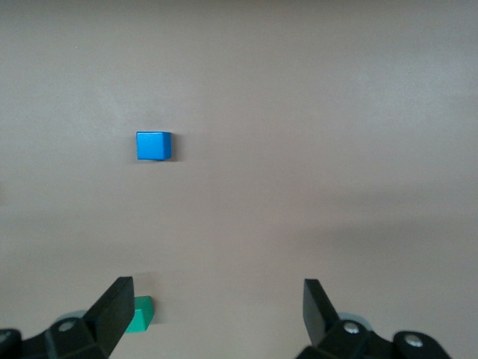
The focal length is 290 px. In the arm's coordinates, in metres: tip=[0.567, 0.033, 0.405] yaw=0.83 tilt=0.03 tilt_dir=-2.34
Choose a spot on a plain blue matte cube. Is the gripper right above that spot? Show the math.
Plain blue matte cube: pixel (153, 145)
Spot straight below the gripper: (240, 187)
Gap right in the picture ≈ -0.151 m
Gap up in the picture ≈ 0.082 m
Picture right, in the arm's axes = (cos(yaw), sin(yaw)) = (cos(0.83), sin(0.83)) = (0.675, 0.738)
Picture up, in the arm's axes = (-sin(yaw), cos(yaw)) = (-0.738, 0.675)
Move = gap right × picture right + gap up × picture up = -0.151 × (0.675, 0.738) + 0.082 × (-0.738, 0.675) = (-0.162, -0.056) m
Goal = tip + move = (0.567, 0.033) + (-0.162, -0.056) = (0.405, -0.023) m
Distance to move = √((-0.162)² + (-0.056)²) = 0.171 m
Lined up (within 0.02 m)? 0.171 ≥ 0.02, so no
